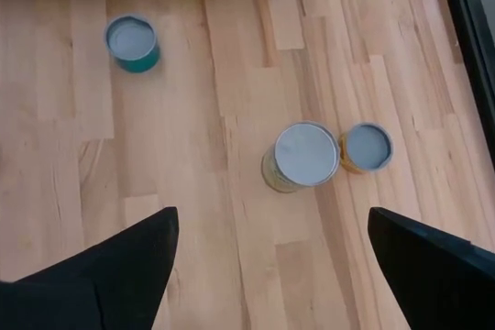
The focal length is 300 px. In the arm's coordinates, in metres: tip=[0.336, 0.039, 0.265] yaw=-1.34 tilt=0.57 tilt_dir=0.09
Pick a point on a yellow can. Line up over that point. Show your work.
Yellow can: pixel (306, 156)
Going straight down, the gripper lands at: (237, 227)
Error right in the image ≈ 0.066 m
Error up in the image ≈ 0.071 m
Image right, in the arm's axes = (cos(yaw), sin(yaw)) = (cos(-1.34), sin(-1.34)) = (0.229, -0.973)
Image up, in the arm's axes = (-sin(yaw), cos(yaw)) = (0.973, 0.229)
Move = error right * image right + error up * image up = 0.066 * (0.229, -0.973) + 0.071 * (0.973, 0.229) = (0.084, -0.048) m
Target = tip + move = (0.336, 0.039) + (0.084, -0.048) = (0.420, -0.009) m
Length of the move = sqrt(0.084^2 + (-0.048)^2) = 0.097 m
Lined up before the move (within 0.02 m)? 0.097 >= 0.02, so no
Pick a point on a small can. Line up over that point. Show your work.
Small can: pixel (367, 148)
Going straight down, the gripper lands at: (237, 227)
Error right in the image ≈ 0.168 m
Error up in the image ≈ 0.101 m
Image right, in the arm's axes = (cos(yaw), sin(yaw)) = (cos(-1.34), sin(-1.34)) = (0.229, -0.973)
Image up, in the arm's axes = (-sin(yaw), cos(yaw)) = (0.973, 0.229)
Move = error right * image right + error up * image up = 0.168 * (0.229, -0.973) + 0.101 * (0.973, 0.229) = (0.137, -0.140) m
Target = tip + move = (0.336, 0.039) + (0.137, -0.140) = (0.473, -0.101) m
Length of the move = sqrt(0.137^2 + (-0.140)^2) = 0.196 m
Lined up before the move (within 0.02 m)? 0.196 >= 0.02, so no
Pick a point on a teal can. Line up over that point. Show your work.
Teal can: pixel (131, 41)
Going straight down, the gripper lands at: (237, 227)
Error right in the image ≈ -0.140 m
Error up in the image ≈ 0.231 m
Image right, in the arm's axes = (cos(yaw), sin(yaw)) = (cos(-1.34), sin(-1.34)) = (0.229, -0.973)
Image up, in the arm's axes = (-sin(yaw), cos(yaw)) = (0.973, 0.229)
Move = error right * image right + error up * image up = -0.140 * (0.229, -0.973) + 0.231 * (0.973, 0.229) = (0.193, 0.189) m
Target = tip + move = (0.336, 0.039) + (0.193, 0.189) = (0.529, 0.228) m
Length of the move = sqrt(0.193^2 + 0.189^2) = 0.270 m
Lined up before the move (within 0.02 m)? 0.270 >= 0.02, so no
